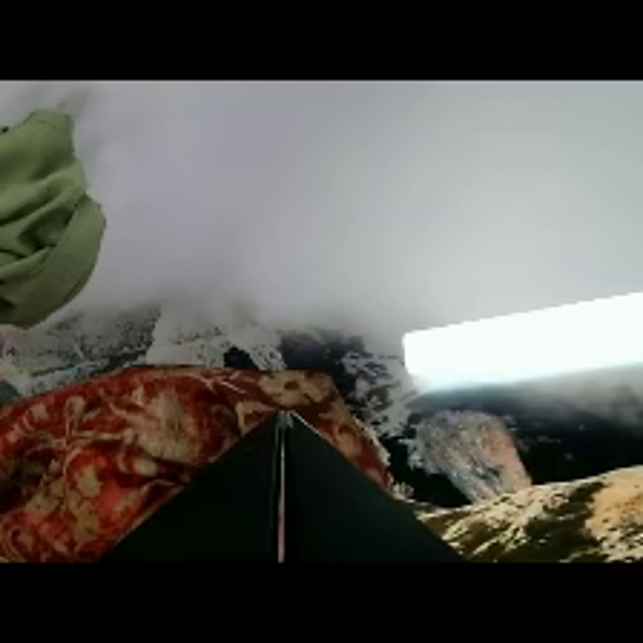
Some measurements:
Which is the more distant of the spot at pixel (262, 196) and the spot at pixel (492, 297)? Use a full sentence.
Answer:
Ranking the spot at pixel (262, 196) and the spot at pixel (492, 297) by depth, the farther comes out as the spot at pixel (262, 196).
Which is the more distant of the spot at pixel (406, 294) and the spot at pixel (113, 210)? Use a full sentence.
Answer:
Ranking the spot at pixel (406, 294) and the spot at pixel (113, 210) by depth, the farther comes out as the spot at pixel (113, 210).
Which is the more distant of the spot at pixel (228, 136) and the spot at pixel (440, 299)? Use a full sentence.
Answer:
Ranking the spot at pixel (228, 136) and the spot at pixel (440, 299) by depth, the farther comes out as the spot at pixel (228, 136).
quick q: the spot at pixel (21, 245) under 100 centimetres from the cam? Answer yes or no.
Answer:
Yes
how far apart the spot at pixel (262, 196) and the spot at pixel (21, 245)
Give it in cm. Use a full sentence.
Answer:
The segment joining the spot at pixel (262, 196) and the spot at pixel (21, 245) has a length of 24.2 centimetres.
